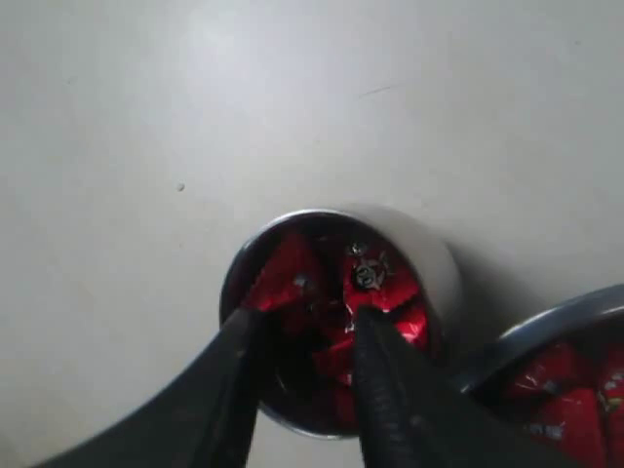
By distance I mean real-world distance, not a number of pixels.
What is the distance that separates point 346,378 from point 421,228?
68 mm

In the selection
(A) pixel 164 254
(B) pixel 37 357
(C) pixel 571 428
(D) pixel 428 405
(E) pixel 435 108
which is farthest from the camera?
(B) pixel 37 357

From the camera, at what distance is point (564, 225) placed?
183 millimetres

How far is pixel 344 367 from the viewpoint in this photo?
0.157 metres

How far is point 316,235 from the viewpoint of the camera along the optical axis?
166 mm

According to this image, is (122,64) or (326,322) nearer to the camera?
(326,322)

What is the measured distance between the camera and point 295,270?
15.4 cm

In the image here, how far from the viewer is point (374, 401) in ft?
0.306

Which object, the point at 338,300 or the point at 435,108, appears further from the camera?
the point at 435,108

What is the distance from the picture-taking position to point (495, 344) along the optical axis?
156mm

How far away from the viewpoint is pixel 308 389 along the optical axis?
15.6 centimetres

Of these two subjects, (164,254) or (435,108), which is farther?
(164,254)

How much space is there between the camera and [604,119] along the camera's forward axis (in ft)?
0.589

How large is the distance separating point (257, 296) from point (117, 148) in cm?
16.6

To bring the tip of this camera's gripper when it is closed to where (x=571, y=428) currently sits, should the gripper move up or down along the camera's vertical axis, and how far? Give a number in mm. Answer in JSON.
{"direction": "down", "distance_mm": 35}

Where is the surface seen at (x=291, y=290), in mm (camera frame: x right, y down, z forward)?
(-6, 25, 154)

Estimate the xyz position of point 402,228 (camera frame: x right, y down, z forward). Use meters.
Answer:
(0.030, 0.005, 0.155)

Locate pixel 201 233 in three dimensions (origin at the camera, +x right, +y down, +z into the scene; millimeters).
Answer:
(-56, 10, 248)

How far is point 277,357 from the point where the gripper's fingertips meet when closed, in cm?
4.2

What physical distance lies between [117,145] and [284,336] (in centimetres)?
17.0

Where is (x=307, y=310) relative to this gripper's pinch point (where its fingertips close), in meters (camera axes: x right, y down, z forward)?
(0.000, 0.001, 0.042)

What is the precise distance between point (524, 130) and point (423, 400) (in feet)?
0.476

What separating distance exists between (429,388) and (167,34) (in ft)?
0.791

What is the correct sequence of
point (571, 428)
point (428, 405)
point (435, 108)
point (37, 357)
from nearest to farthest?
point (428, 405), point (571, 428), point (435, 108), point (37, 357)

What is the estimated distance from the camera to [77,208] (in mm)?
282

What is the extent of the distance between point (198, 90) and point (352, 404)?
17.6cm

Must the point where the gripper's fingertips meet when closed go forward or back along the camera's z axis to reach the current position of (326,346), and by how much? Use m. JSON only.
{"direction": "forward", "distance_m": 0.042}
